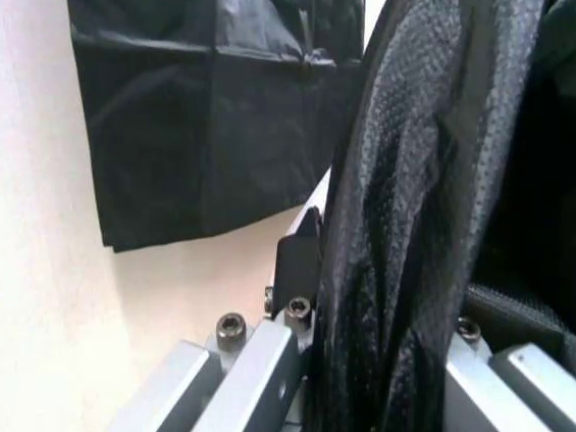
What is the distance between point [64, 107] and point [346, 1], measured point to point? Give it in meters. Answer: Somewhere around 0.285 meters.
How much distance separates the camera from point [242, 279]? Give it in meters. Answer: Roughly 0.402 meters from the viewpoint.
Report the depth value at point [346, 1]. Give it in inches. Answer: Point [346, 1] sits about 14.3 inches away.
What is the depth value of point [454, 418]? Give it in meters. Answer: Maybe 0.070 meters.
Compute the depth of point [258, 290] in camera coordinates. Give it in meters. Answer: Approximately 0.416 meters.
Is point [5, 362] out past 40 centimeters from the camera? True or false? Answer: false
